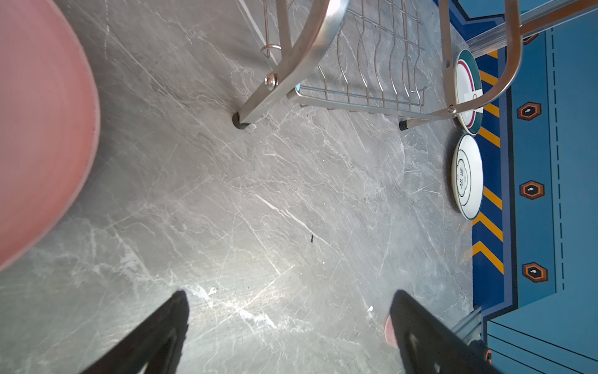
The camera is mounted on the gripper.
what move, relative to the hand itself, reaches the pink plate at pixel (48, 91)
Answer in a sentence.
The end effector reaches the pink plate at pixel (48, 91) with its fingertips after moving 15.8 cm to the left, 7.7 cm up and 8.9 cm forward.
